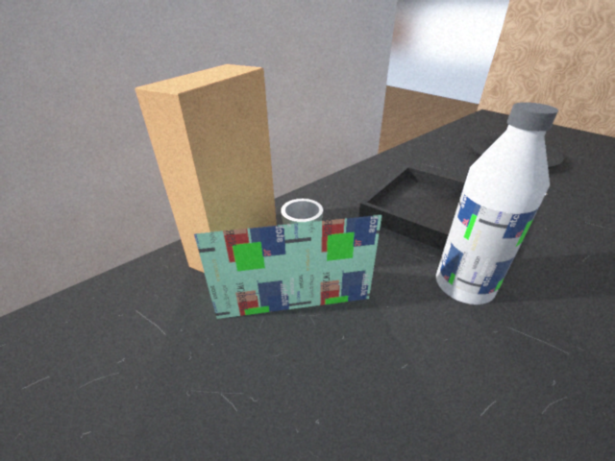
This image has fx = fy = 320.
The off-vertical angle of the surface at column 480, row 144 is 73°.
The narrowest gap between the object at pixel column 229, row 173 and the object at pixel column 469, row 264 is 21.4 cm.
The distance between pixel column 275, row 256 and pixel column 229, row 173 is 10.4 cm.
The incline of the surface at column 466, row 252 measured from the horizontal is 90°.
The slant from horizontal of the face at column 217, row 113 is 90°.
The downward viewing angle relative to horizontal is 36°.
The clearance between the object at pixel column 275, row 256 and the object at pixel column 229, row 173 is 0.9 cm.
